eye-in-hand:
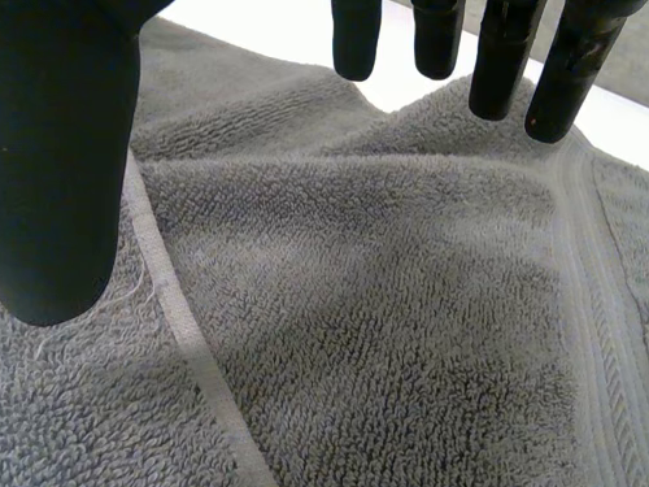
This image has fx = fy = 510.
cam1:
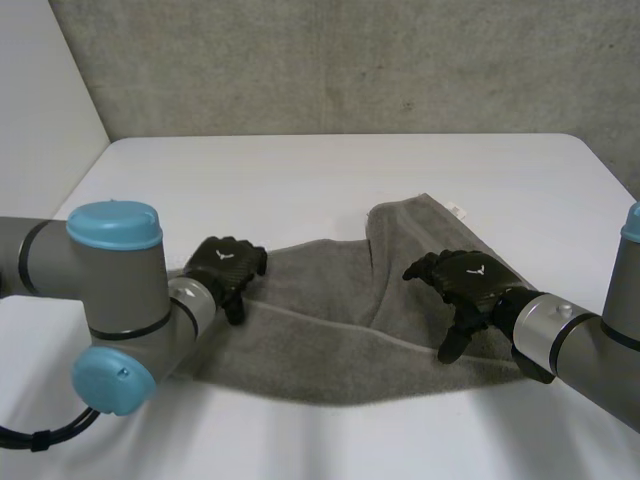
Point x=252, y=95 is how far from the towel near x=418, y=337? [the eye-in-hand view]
about 7.1 inches

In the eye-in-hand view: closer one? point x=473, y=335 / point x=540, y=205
point x=473, y=335

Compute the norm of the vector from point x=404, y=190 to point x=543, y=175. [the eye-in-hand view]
about 4.3 inches

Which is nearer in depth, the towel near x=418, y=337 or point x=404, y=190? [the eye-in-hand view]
the towel near x=418, y=337

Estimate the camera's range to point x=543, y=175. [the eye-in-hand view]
about 11.6 inches

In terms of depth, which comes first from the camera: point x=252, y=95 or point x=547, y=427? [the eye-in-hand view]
point x=547, y=427

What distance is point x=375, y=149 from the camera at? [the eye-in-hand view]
about 10.2 inches

